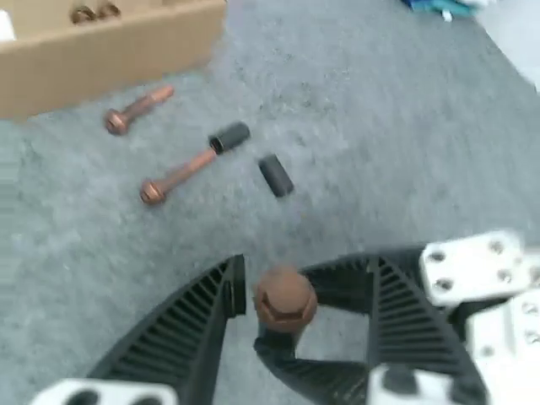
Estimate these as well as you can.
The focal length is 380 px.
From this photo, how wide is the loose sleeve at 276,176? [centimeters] approx. 1.8 cm
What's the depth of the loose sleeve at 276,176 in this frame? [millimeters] approx. 326 mm
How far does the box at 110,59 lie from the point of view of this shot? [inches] approx. 11.1 in
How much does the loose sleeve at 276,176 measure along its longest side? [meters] approx. 0.039 m
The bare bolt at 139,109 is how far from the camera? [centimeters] approx. 31.3 cm
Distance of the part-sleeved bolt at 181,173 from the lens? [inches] approx. 11.8 in
